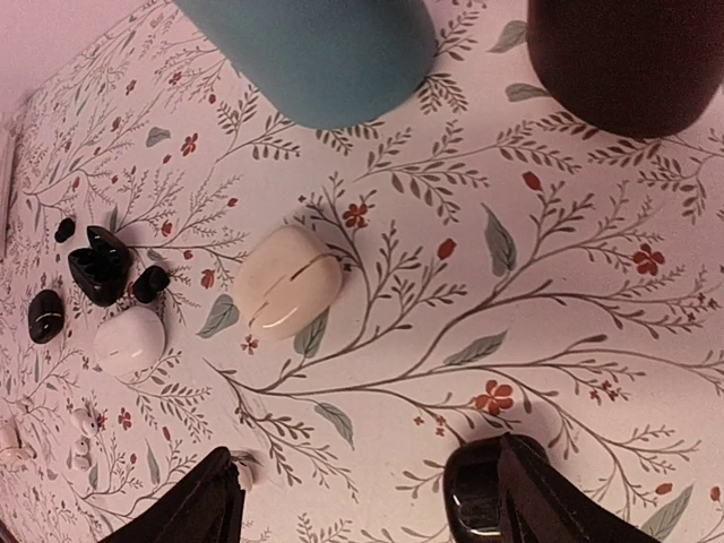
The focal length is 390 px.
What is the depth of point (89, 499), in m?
0.23
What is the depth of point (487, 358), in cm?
15.4
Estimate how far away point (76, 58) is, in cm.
38.4
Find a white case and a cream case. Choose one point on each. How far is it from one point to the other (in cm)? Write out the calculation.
White case: pixel (130, 341), depth ≈ 20.2 cm
Cream case: pixel (287, 281), depth ≈ 16.6 cm
Gap in the image plane ≈ 11.5 cm
Depth gap = 20.2 − 16.6 = 3.6 cm
Straight-line distance = √(gap in the image plane² + depth gap²) = √(11.5² + 3.6²) = 12.1 cm
